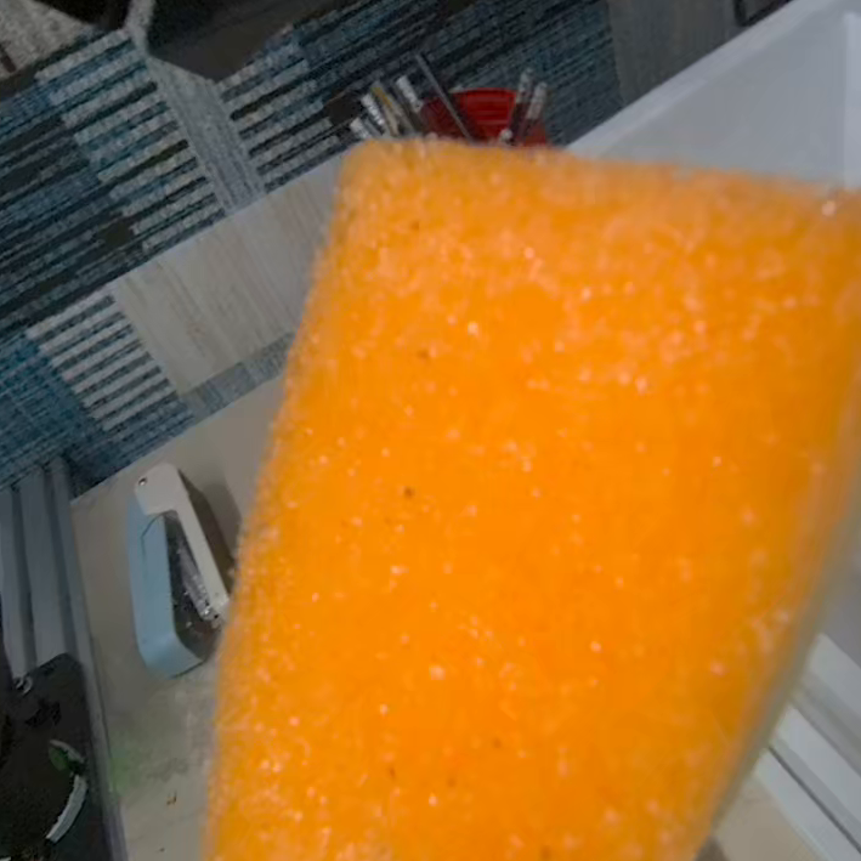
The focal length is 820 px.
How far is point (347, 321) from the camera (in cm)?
10.3
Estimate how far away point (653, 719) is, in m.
0.088
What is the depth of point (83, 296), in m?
0.647
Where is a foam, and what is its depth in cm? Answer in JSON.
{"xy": [548, 596], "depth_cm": 9.1}
